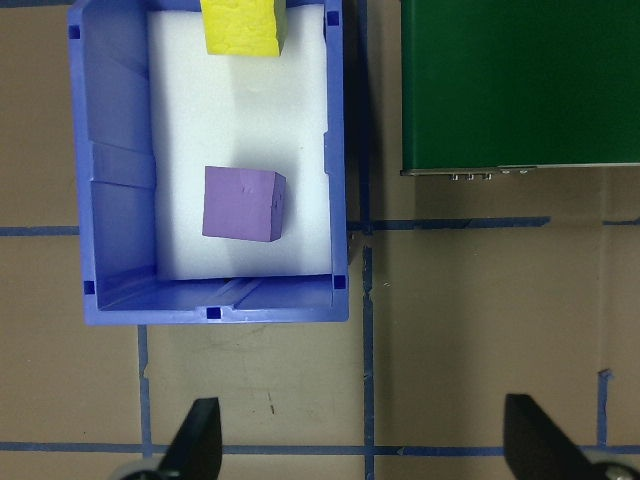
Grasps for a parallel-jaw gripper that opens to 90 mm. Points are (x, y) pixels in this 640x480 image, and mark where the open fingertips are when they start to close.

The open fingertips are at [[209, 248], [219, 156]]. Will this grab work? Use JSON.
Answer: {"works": true}

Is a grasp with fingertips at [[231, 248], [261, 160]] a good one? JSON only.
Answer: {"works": true}

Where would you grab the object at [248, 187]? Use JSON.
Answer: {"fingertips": [[201, 201], [293, 209]]}

